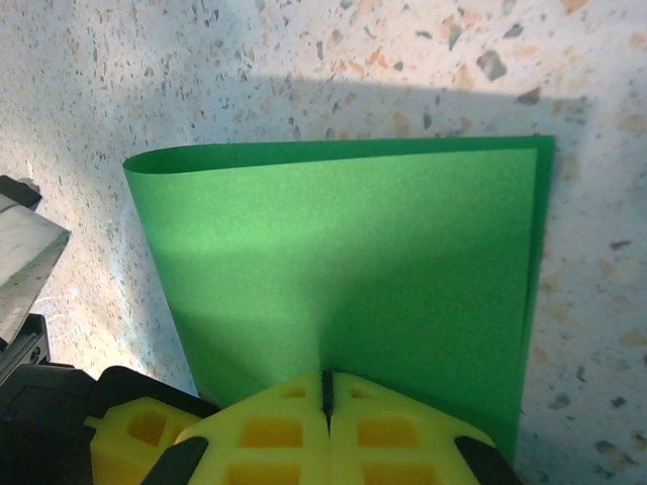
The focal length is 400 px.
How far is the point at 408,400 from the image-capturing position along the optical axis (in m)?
0.07

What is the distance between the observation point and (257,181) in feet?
0.27

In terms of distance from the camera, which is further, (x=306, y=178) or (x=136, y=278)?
(x=136, y=278)

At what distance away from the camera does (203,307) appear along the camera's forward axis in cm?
10.7

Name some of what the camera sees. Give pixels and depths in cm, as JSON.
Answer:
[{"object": "sheet", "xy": [354, 254], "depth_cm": 7.7}]

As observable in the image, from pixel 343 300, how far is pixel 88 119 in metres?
0.15

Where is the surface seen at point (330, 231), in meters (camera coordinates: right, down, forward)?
(0.001, -0.003, 0.078)

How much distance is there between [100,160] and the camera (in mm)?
167

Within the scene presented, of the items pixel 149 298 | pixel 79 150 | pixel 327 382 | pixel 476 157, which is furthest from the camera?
pixel 79 150

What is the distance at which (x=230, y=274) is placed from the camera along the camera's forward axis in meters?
0.10

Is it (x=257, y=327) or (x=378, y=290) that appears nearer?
(x=378, y=290)

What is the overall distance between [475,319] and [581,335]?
1.5 cm

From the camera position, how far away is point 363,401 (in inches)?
2.95

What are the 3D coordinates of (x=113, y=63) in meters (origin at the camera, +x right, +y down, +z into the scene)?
(-0.077, -0.067, 0.143)

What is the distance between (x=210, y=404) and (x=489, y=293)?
0.10m

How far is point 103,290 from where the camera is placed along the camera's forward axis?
0.19 metres

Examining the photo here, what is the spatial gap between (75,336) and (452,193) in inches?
10.29

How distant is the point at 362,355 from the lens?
8.4 centimetres
